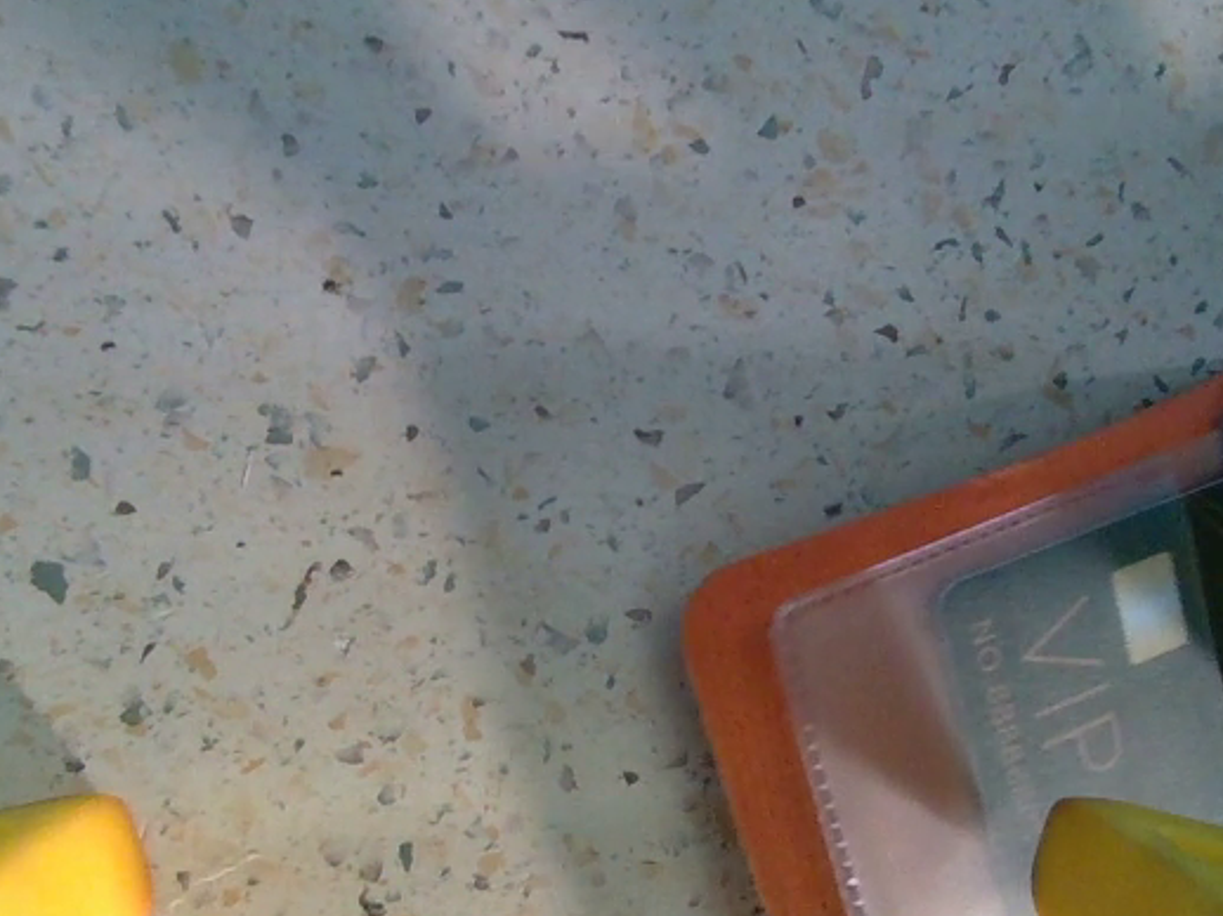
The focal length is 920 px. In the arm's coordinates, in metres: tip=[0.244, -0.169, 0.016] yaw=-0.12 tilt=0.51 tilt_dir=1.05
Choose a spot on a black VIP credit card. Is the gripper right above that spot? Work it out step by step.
Black VIP credit card: at (1082, 643)
Spot straight below the gripper: (563, 820)
Gap right in the picture ≈ 0.056 m
Gap up in the picture ≈ 0.020 m
Picture right, in the arm's axes = (cos(yaw), sin(yaw)) = (cos(-0.12), sin(-0.12)) = (0.993, -0.120)
Picture up, in the arm's axes = (-sin(yaw), cos(yaw)) = (0.120, 0.993)
Move = gap right × picture right + gap up × picture up = 0.056 × (0.993, -0.120) + 0.020 × (0.120, 0.993) = (0.058, 0.013) m
Target = tip + move = (0.244, -0.169) + (0.058, 0.013) = (0.302, -0.156) m
Length of the move = √(0.058² + 0.013²) = 0.059 m
Lined up (within 0.02 m)? 0.059 ≥ 0.02, so no
